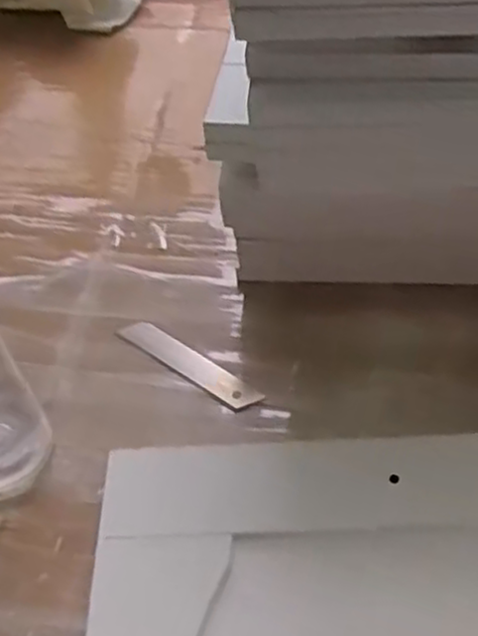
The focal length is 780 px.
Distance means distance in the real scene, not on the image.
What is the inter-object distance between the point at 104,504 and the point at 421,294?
0.718 ft

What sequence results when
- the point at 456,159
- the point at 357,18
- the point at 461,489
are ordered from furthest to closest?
the point at 456,159, the point at 461,489, the point at 357,18

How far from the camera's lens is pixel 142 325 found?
0.480 m

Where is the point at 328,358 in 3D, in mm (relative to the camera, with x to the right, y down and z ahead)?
(52, 24, 449)

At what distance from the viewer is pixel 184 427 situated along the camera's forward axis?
0.432m

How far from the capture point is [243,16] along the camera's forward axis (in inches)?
12.14

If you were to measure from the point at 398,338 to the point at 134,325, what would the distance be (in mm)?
161

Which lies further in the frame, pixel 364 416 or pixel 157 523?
pixel 364 416

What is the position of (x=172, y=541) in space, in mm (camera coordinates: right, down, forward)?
(-33, 110, 381)

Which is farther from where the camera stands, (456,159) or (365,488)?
(456,159)

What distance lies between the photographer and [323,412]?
0.442m

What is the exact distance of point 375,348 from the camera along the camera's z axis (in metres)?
0.448

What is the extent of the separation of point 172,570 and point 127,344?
0.152 metres

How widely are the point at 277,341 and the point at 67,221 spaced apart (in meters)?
0.189

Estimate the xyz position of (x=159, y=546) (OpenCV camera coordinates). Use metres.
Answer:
(-0.039, 0.112, 0.379)

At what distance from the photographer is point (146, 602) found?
36.3 centimetres

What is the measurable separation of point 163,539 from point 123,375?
0.113 m

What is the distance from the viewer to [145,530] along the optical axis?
1.259 feet

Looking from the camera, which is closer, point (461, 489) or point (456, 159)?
point (461, 489)

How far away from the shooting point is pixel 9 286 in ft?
1.655

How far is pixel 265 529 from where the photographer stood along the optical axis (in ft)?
1.258

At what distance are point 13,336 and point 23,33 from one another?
0.378m

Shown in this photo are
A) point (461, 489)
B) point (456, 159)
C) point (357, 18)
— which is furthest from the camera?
point (456, 159)
